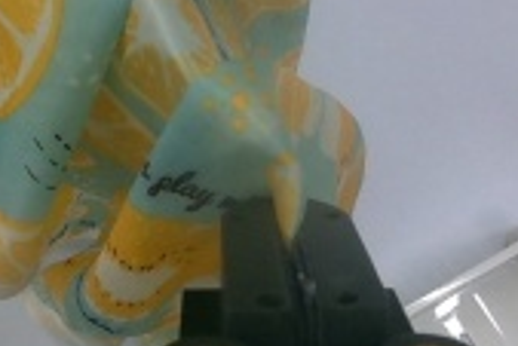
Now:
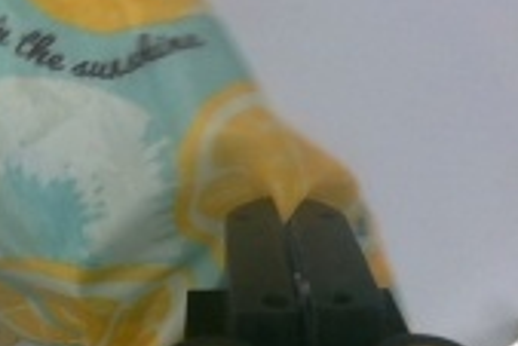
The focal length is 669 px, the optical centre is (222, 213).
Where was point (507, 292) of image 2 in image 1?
[501, 203]
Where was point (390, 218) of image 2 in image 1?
[397, 122]
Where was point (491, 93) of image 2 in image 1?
[510, 8]
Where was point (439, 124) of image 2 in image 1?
[455, 33]
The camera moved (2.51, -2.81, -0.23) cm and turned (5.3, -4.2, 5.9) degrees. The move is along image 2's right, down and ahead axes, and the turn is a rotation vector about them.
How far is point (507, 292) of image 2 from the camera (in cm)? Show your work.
Match in image 1: (501, 203)
Lens distortion: small
With the camera's turn undone = (501, 203) rotated by (-5.3, 4.2, -5.9) degrees = (561, 233)
Disparity in y = 233 − 292 = -59 px
Pixels from centre = 233 − 213 = 20 px
Depth = (focal length × move down − pixels from centre × move ahead) / disparity = (669 × (-2.81) − 20 × (-0.23)) / (-59) = (-1879.89 − (-4.6)) / (-59) = -1875.29 / (-59) = 31.8 cm
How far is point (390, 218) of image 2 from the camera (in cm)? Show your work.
Match in image 1: (397, 122)
Lens distortion: small
With the camera's turn undone = (397, 122) rotated by (-5.3, 4.2, -5.9) degrees = (441, 163)
Disparity in y = 163 − 218 = -55 px
Pixels from centre = 163 − 213 = -50 px
Depth = (focal length × move down − pixels from centre × move ahead) / disparity = (669 × (-2.81) − (-50) × (-0.23)) / (-55) = (-1879.89 − 11.5) / (-55) = -1891.39 / (-55) = 34.4 cm
